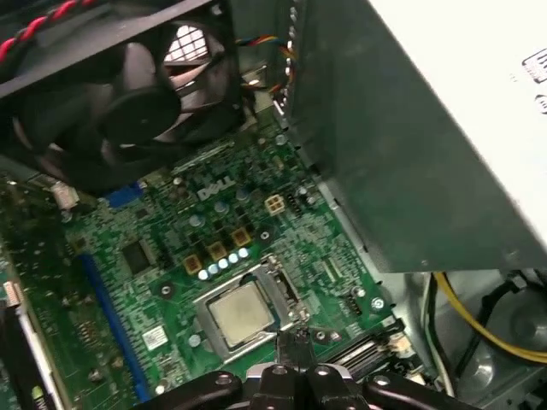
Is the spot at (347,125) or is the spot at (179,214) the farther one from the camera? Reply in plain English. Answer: Checking the spot at (347,125) against the spot at (179,214), the farther from the camera turns out to be the spot at (179,214).
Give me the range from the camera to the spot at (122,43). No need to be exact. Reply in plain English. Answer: The spot at (122,43) appears at a camera distance of 10cm.
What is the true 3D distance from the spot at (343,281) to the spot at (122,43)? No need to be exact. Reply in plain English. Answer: The straight-line distance between the spot at (343,281) and the spot at (122,43) is 18cm.
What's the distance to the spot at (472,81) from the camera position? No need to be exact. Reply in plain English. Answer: Measured from the camera, the spot at (472,81) is 10cm away.
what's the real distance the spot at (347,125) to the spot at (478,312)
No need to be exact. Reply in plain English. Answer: The actual distance between the spot at (347,125) and the spot at (478,312) is close to 17cm.
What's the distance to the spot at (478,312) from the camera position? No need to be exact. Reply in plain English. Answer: From the lens, the spot at (478,312) is about 23cm away.
